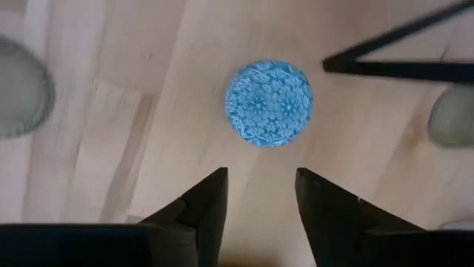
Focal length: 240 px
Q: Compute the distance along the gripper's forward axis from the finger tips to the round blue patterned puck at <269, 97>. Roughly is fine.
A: 0.07 m
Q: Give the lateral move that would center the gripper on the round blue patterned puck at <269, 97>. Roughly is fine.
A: 0.01 m right
